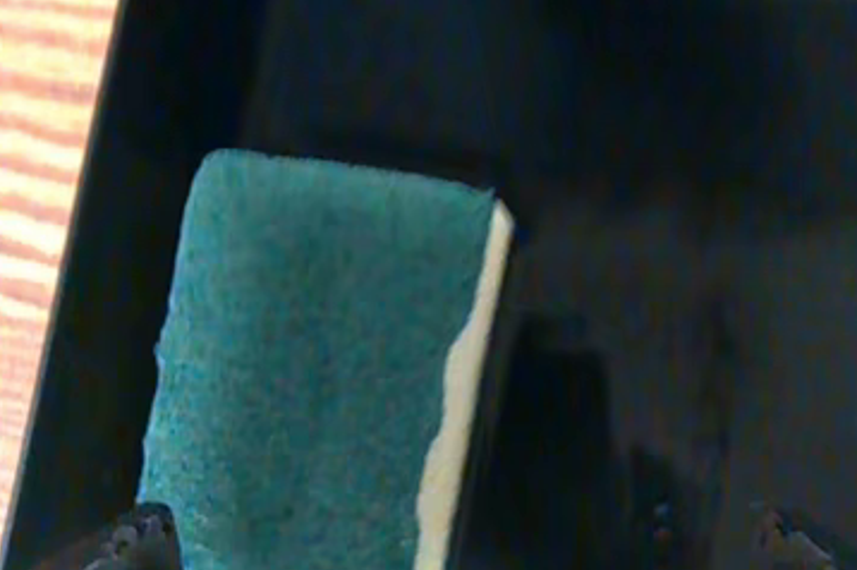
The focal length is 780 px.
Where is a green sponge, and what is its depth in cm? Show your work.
Pixel: (324, 417)
Edges: (157, 394), (426, 452)
Apparent span = sqrt((426 - 157)^2 + (452 - 394)^2) = 275 px
Physical span ≈ 4.6 cm
Distance = focal length * physical span / apparent span = 780 * 4.6 / 275 = 13.0 cm
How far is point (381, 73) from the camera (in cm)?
17.7
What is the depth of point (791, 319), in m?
0.163
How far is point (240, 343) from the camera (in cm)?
12.5
